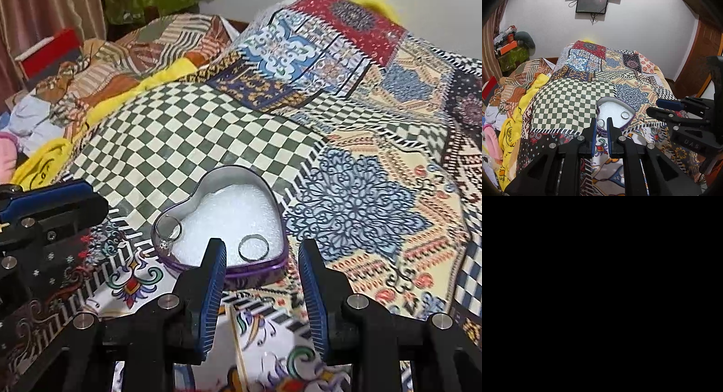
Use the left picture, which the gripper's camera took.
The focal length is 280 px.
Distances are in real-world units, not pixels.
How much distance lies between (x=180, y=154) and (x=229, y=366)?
203 millimetres

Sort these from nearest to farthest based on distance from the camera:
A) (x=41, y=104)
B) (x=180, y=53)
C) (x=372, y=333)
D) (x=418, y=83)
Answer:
(x=372, y=333), (x=418, y=83), (x=41, y=104), (x=180, y=53)

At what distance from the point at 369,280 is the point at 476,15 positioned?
1.317 metres

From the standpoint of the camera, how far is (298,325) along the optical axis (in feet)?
0.538

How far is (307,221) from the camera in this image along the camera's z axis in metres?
0.242

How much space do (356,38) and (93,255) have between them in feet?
1.906

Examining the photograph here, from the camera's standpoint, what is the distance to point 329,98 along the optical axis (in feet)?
1.323

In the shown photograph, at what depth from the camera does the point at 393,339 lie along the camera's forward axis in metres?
0.059

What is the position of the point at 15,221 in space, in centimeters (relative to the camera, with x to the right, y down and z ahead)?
(-10.5, 1.3, 10.1)

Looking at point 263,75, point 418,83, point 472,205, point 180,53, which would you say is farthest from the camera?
point 180,53

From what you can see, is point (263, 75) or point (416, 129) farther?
point (263, 75)

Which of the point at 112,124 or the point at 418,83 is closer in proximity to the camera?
the point at 112,124

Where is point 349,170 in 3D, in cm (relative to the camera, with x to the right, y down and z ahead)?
(10.4, -2.4, 26.0)

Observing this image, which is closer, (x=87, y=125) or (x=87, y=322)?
(x=87, y=322)

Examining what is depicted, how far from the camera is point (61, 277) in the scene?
0.198 meters

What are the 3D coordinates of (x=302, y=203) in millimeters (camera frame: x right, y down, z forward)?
(55, 7, 252)

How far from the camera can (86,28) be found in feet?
4.387

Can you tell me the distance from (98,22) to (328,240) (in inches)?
72.49

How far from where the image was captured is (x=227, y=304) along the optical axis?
187 mm

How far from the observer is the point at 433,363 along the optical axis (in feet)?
0.166

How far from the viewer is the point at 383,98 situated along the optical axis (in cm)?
43.6

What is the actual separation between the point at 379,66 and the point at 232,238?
0.481 metres

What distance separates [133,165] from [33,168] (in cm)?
42.4
